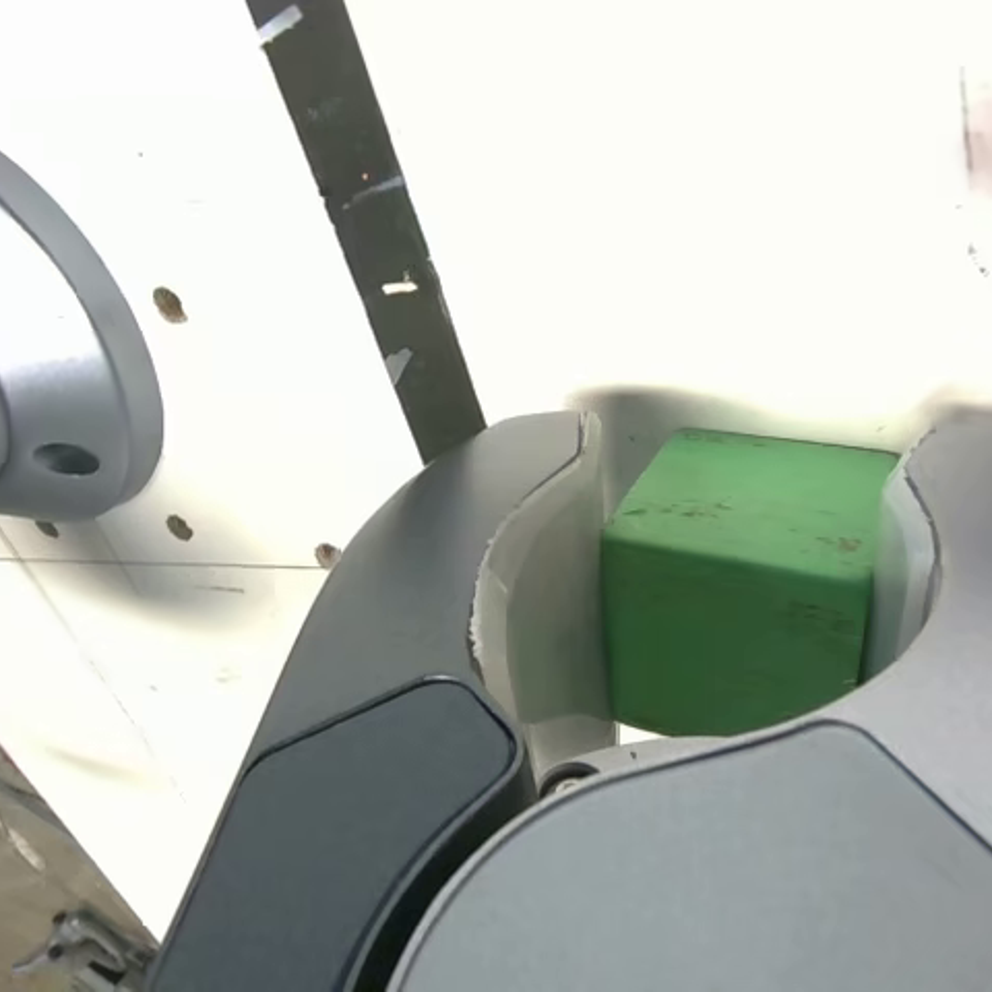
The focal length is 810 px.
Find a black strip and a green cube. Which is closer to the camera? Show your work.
Black strip: at (313, 56), depth ≈ 13.9 cm
Green cube: at (740, 542), depth ≈ 11.4 cm
Compare the depths: 11.4 < 13.9
Closer: green cube
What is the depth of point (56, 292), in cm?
17.7
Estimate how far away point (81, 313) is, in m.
0.18
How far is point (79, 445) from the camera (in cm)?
19.4
